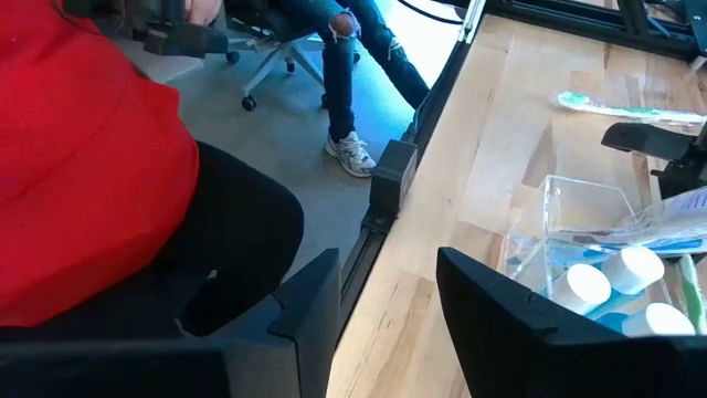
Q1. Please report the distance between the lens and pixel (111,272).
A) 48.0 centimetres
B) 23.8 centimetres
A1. A

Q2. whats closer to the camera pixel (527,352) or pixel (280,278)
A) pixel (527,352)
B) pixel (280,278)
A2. A

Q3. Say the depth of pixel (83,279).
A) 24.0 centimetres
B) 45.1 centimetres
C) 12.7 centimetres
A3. B

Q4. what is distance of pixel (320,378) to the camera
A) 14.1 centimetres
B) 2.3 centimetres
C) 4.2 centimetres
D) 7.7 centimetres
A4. D

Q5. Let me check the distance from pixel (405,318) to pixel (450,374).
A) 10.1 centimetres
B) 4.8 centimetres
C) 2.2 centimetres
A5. B

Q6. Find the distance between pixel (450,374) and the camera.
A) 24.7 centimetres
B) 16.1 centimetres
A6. A

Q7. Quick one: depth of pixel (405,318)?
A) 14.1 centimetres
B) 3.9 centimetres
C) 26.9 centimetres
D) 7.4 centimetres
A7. C

